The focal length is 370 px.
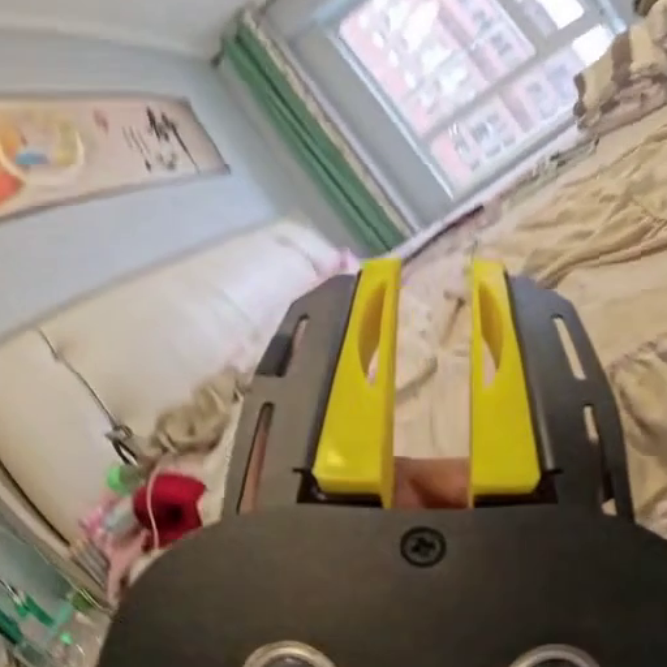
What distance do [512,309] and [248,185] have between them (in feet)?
7.542

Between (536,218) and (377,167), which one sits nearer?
(536,218)

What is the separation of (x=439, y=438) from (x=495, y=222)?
2.690ft

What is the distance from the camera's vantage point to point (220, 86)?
7.676ft

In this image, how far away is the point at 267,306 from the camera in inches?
60.45

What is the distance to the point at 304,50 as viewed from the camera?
216.9 cm

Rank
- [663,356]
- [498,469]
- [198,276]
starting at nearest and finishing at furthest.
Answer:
[498,469]
[663,356]
[198,276]

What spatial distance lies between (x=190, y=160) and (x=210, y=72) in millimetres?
1060

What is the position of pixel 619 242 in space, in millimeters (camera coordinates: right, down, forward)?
(285, -83, 285)

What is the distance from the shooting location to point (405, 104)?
2197mm

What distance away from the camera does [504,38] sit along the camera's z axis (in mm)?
1736

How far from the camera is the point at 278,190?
7.552ft

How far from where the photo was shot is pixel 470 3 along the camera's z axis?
5.548ft

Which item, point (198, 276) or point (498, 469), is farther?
point (198, 276)

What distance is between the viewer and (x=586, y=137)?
2.600 ft

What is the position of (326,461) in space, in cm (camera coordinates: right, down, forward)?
(-0.2, 2.5, 7.2)

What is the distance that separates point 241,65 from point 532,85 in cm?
211.0

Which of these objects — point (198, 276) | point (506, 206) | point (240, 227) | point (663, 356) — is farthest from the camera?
point (240, 227)

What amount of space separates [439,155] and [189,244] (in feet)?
5.703

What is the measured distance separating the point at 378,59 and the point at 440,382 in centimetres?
258.6

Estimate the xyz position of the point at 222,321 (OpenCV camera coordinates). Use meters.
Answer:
(-0.414, -0.035, 1.373)

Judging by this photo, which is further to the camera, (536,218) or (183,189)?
(183,189)

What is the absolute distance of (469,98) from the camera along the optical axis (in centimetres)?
202.8
